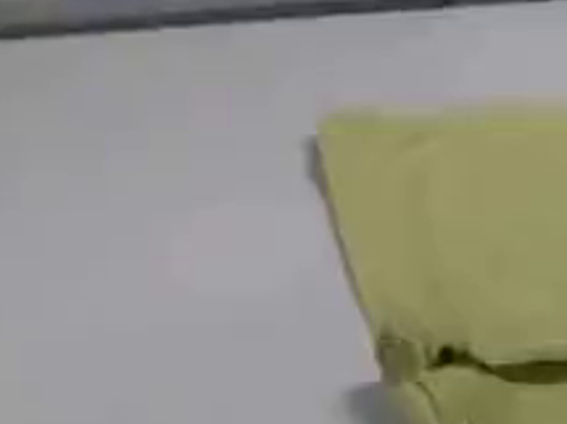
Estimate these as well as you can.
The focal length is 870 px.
> Estimate the camera's range to the surface at (359,201). (in millimeters) No need to be exact. Leave out the unit.
387
> Estimate, in the real 3D scene, the distance from the surface at (359,201) to the surface at (69,164). (in millimeters) No need to be exact. Leave out the unit.
166
> depth of the surface at (238,64)
(in millimeters) No need to be exact. Leave out the unit.
591
> Could you estimate how far the surface at (51,314) is from the camera? (in millimeters) No need to be exact. Leave out the unit.
345
> Determine whether the surface at (69,164) or the surface at (193,222) is closer to the camera.
surface at (193,222)
> What distance is there between the surface at (230,59) and the surface at (51,314)? (in millimeters) No need to be exact. Leave out the unit.
299
